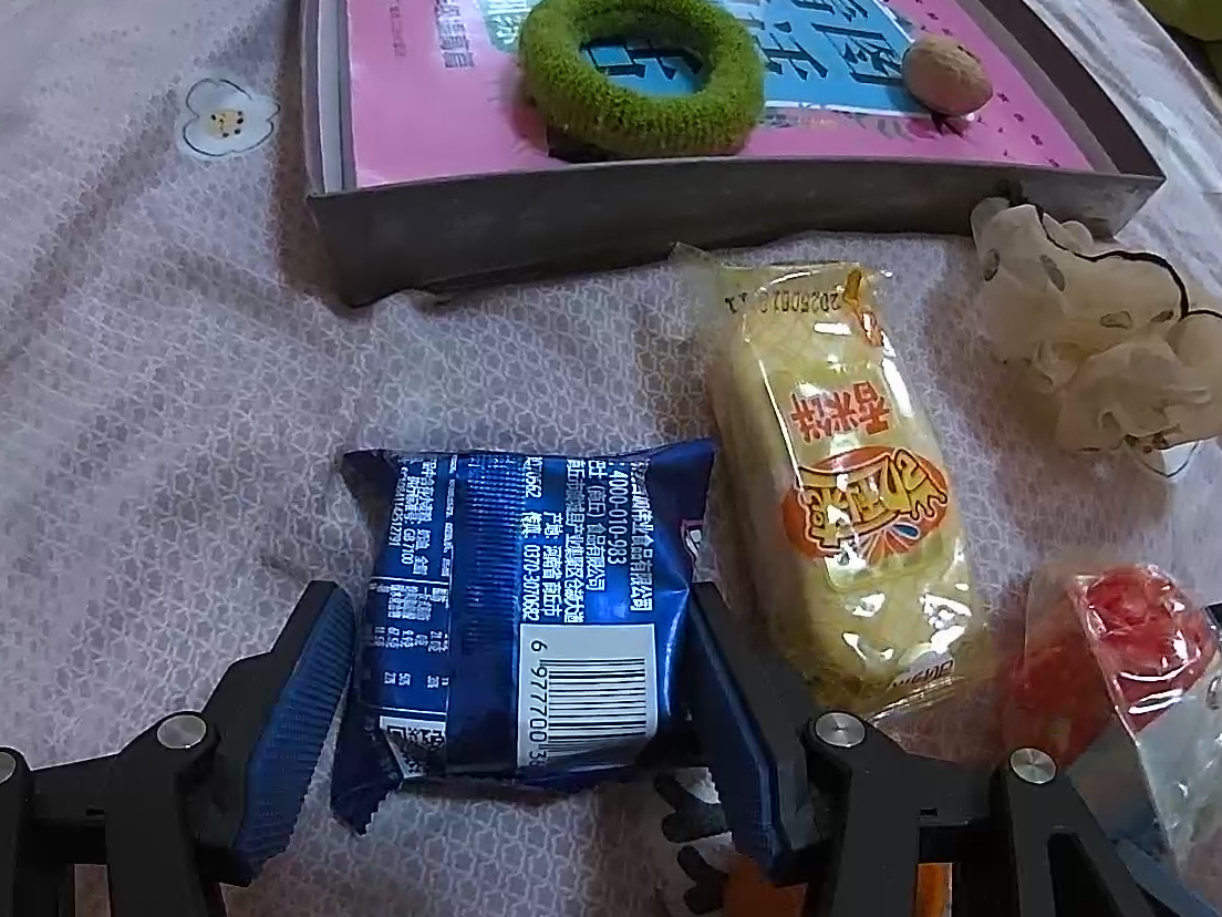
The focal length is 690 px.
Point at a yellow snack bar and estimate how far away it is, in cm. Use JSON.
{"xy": [834, 456], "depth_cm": 11.3}
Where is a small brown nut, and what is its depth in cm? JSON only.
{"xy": [944, 72], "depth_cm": 18.0}
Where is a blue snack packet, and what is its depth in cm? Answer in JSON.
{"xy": [526, 601], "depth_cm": 10.5}
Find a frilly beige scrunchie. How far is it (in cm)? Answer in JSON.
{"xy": [1091, 342], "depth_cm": 11.3}
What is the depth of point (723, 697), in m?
0.087
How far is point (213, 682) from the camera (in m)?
0.108
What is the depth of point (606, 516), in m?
0.111
